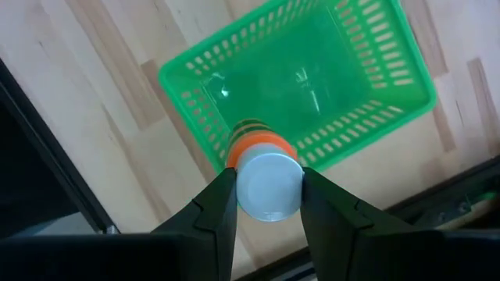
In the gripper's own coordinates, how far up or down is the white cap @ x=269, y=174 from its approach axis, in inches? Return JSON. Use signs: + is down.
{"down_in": -0.4}
